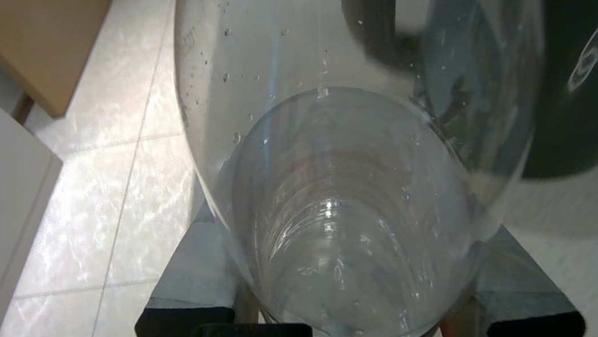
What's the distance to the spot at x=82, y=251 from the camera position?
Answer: 1.25 m
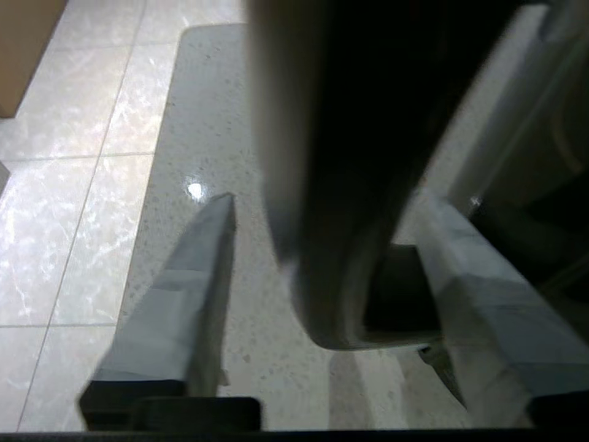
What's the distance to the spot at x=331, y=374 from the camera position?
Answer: 0.19 m
